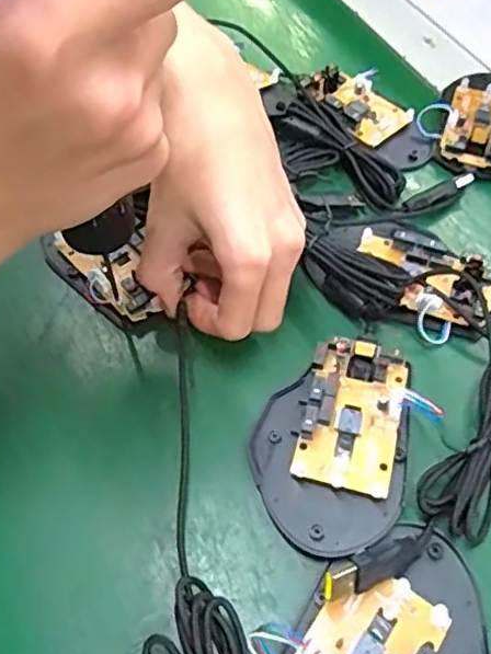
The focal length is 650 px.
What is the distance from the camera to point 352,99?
45.5cm

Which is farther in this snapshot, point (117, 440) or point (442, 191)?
point (442, 191)

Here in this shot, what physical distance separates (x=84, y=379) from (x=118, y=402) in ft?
0.08

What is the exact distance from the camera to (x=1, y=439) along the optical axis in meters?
0.34

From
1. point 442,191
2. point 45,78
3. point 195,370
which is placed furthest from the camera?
point 442,191

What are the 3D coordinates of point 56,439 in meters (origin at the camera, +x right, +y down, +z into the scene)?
(-0.097, 0.057, 0.338)

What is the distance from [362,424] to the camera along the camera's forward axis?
0.31 metres

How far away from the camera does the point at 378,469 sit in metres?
0.30

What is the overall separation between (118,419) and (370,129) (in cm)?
25.6

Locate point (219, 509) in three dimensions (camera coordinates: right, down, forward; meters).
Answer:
(-0.012, 0.083, 0.306)

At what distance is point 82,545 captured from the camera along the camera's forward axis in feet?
1.02

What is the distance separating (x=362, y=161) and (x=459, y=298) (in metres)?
0.11

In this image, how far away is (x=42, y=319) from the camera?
0.37 m

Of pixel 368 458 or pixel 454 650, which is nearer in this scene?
pixel 454 650

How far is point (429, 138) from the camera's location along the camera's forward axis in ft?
1.44

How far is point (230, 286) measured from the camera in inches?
11.84

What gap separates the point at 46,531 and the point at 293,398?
0.437 ft

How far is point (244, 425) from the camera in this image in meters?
0.33

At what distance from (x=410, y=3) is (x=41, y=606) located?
51.1cm

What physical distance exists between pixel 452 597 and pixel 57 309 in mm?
247

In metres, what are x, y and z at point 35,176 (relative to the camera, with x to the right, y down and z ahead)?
(-0.067, -0.048, 0.206)

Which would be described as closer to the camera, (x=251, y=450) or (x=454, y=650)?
(x=454, y=650)

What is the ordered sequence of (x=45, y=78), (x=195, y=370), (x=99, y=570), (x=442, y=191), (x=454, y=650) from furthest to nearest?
(x=442, y=191) → (x=195, y=370) → (x=99, y=570) → (x=454, y=650) → (x=45, y=78)
